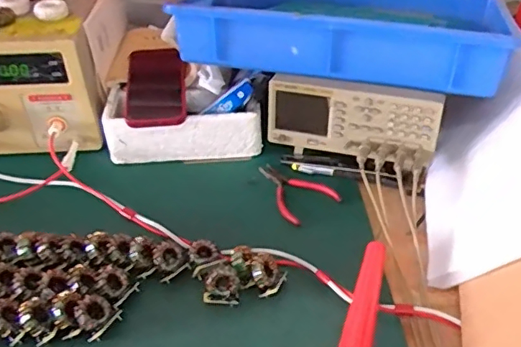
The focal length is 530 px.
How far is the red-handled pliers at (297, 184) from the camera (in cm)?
70.1
